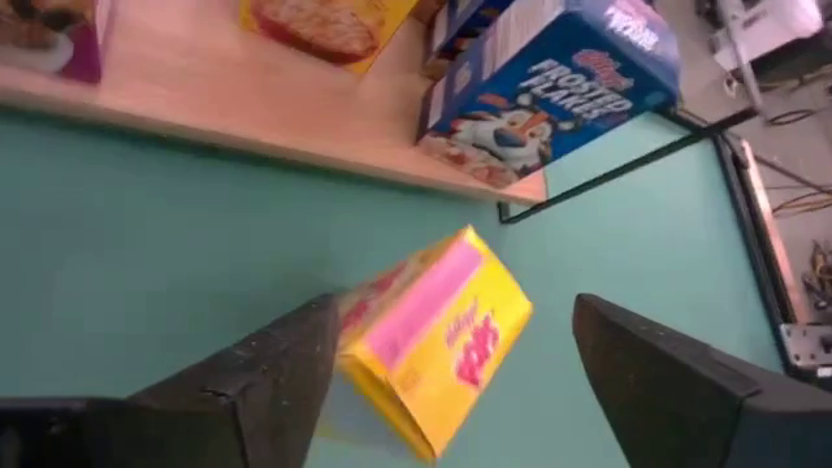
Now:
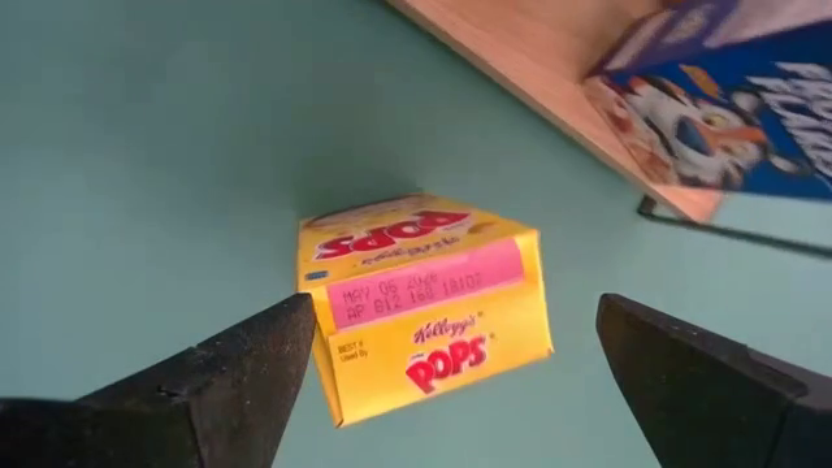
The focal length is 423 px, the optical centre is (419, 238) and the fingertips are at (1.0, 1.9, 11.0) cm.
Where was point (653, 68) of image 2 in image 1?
[461, 108]
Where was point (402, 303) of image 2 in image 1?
[423, 320]
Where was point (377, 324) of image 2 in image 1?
[416, 347]
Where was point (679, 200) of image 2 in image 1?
[522, 192]
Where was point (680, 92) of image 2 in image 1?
[486, 114]
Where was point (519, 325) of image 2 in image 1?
[503, 292]
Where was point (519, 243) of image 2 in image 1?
[465, 239]
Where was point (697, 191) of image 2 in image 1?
[529, 178]
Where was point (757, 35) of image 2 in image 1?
[508, 60]
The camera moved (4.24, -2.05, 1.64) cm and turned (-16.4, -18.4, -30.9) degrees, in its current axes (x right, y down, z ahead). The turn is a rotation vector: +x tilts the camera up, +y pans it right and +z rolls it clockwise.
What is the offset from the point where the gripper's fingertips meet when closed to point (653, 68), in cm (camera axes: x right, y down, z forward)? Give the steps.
In image 1: (461, 108)
Lens distortion: small
Corrected for the turn = (461, 108) rotated by (16.4, 18.4, 30.9) degrees = (738, 33)
Disparity in x = 738 - 653 = 85 px
Pixels from centre = 738 - 419 = 319 px
Depth = (focal length × move right - pixels from centre × move ahead) / disparity = (423 × 4.24 - 319 × 1.64) / 85 = (1793.52 - 523.16) / 85 = 1270.36 / 85 = 14.9 cm
Right of the camera = (x - centre x) × depth / focal length = (653 - 419) × 14.9 / 423 = 8.2 cm
Down from the camera = (y - centre y) × depth / focal length = (68 - 238) × 14.9 / 423 = -6.0 cm
From the fingertips = (right, down, depth) - fingertips = (8.2, -6.0, 14.9) - (1.0, 1.9, 11.0) = (7.2, -7.9, 3.9) cm
Is that point where the fingertips would close? no
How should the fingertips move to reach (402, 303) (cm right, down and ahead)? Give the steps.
In image 1: (423, 320)
Lens distortion: small
Corrected for the turn = (423, 320) rotated by (16.4, 18.4, 30.9) degrees = (545, 231)
Disparity in x = 545 - 402 = 143 px
Pixels from centre = 545 - 419 = 126 px
Depth = (focal length × move right - pixels from centre × move ahead) / disparity = (423 × 4.24 - 126 × 1.64) / 143 = (1793.52 - 206.64) / 143 = 1586.88 / 143 = 11.1 cm
Right of the camera = (x - centre x) × depth / focal length = (402 - 419) × 11.1 / 423 = -0.4 cm
Down from the camera = (y - centre y) × depth / focal length = (303 - 238) × 11.1 / 423 = 1.7 cm
From the fingertips = (right, down, depth) - fingertips = (-0.4, 1.7, 11.1) - (1.0, 1.9, 11.0) = (-1.4, -0.2, 0.1) cm
Is that point where the fingertips would close? yes
